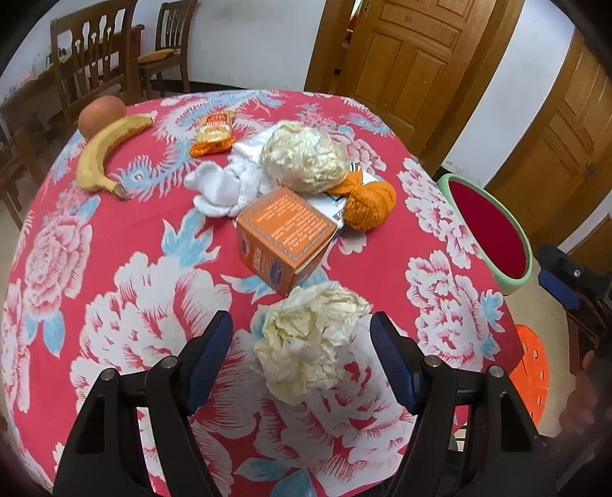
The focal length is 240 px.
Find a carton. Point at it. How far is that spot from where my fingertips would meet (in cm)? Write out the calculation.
Where the fingertips would meet: at (304, 315), depth: about 13.1 cm
Carton: at (285, 237), depth: about 13.3 cm
Forward = object depth - fingertip depth = 13.3 - 13.1 = 0.2 cm
Right of the fingertips: about -1.0 cm
Down from the fingertips: about -4.4 cm
Straight-line distance = sqrt(forward^2 + right^2 + down^2) = sqrt(0.2^2 + (-1.0)^2 + (-4.4)^2) = 4.5 cm
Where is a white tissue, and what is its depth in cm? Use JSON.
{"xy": [305, 328], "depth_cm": 11.3}
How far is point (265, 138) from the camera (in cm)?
21.8
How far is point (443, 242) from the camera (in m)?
0.229
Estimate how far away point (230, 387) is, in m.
0.122
